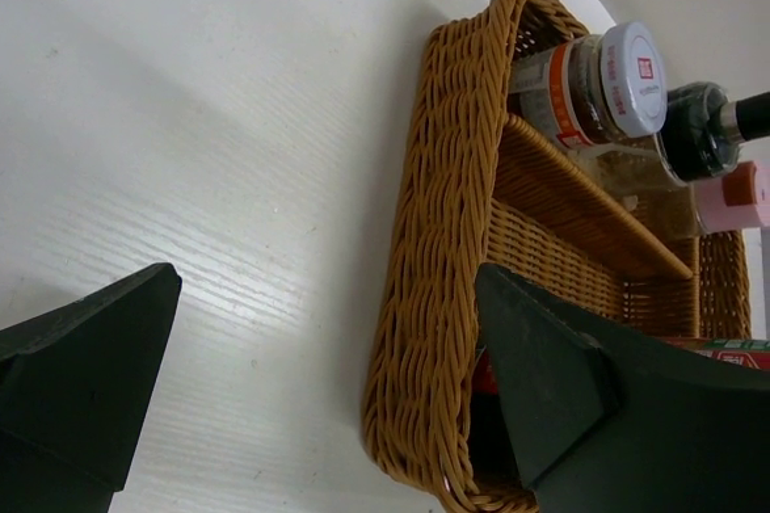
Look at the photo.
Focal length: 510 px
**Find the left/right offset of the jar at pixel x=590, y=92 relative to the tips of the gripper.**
13.6 cm right

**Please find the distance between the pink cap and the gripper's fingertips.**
32.6 cm

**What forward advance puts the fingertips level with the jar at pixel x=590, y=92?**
13.8 cm

